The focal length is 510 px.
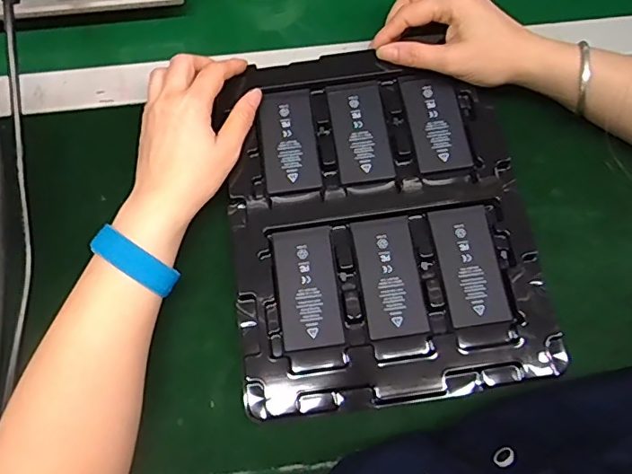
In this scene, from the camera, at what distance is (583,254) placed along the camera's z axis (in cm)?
38.8

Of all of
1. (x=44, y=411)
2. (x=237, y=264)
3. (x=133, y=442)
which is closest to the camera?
(x=44, y=411)

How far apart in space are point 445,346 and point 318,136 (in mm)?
187

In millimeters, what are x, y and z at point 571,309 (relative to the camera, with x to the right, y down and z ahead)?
(186, 53, 374)

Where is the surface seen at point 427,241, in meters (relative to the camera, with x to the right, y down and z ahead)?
(0.082, 0.004, 0.377)

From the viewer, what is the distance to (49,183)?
1.354ft

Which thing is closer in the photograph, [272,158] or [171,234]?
[171,234]

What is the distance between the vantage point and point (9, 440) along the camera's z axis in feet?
0.976

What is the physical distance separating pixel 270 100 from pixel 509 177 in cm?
19.9

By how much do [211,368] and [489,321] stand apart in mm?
200

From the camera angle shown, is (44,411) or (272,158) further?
(272,158)

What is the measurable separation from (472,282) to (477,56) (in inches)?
6.78

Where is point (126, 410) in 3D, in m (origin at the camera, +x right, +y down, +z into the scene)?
(-0.120, 0.110, 0.325)

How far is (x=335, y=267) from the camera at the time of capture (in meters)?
0.374

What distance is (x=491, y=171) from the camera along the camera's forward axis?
39.9 centimetres

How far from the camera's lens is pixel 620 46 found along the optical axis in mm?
472

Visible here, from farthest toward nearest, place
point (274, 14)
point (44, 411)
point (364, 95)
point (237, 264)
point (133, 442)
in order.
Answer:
1. point (274, 14)
2. point (364, 95)
3. point (237, 264)
4. point (133, 442)
5. point (44, 411)

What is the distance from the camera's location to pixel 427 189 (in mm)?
393

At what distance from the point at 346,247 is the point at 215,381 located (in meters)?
0.134

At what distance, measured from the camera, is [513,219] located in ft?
1.281

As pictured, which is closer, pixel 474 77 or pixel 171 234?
pixel 171 234

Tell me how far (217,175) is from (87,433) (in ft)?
0.613

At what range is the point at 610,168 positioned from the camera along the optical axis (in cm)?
40.5
